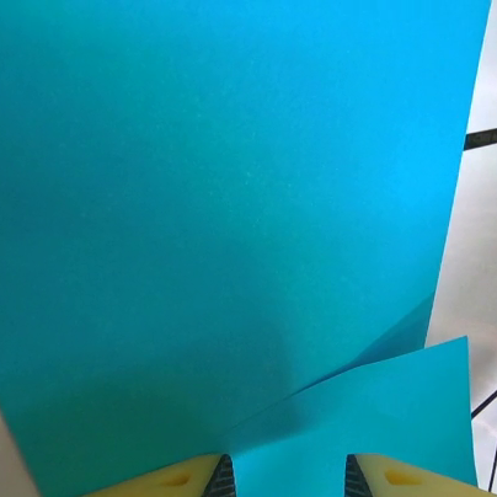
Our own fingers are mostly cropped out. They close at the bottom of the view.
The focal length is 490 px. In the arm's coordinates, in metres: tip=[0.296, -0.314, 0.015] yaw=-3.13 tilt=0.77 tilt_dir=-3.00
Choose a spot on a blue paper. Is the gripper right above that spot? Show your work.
Blue paper: at (400, 409)
Where the gripper would land: (263, 458)
Error right in the image ≈ 0.035 m
Error up in the image ≈ 0.000 m
Image right, in the arm's axes = (cos(yaw), sin(yaw)) = (cos(-3.13), sin(-3.13)) = (-1.000, -0.012)
Image up, in the arm's axes = (-sin(yaw), cos(yaw)) = (0.012, -1.000)
Move = error right × image right + error up × image up = 0.035 × (-1.000, -0.012) + 0.000 × (0.012, -1.000) = (-0.035, 0.000) m
New position = tip + move = (0.296, -0.314) + (-0.035, 0.000) = (0.261, -0.314) m
Distance to move = √((-0.035)² + 0.000²) = 0.035 m
Lined up (within 0.02 m)? 0.035 ≥ 0.02, so no
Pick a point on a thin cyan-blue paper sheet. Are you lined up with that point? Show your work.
Thin cyan-blue paper sheet: at (178, 203)
Where the gripper would land: (263, 458)
Error right in the image ≈ -0.014 m
Error up in the image ≈ 0.053 m
Image right, in the arm's axes = (cos(yaw), sin(yaw)) = (cos(-3.13), sin(-3.13)) = (-1.000, -0.012)
Image up, in the arm's axes = (-sin(yaw), cos(yaw)) = (0.012, -1.000)
Move = error right × image right + error up × image up = -0.014 × (-1.000, -0.012) + 0.053 × (0.012, -1.000) = (0.015, -0.053) m
New position = tip + move = (0.296, -0.314) + (0.015, -0.053) = (0.311, -0.367) m
Distance to move = √(0.015² + (-0.053)²) = 0.055 m
Lined up (within 0.02 m)? 0.055 ≥ 0.02, so no
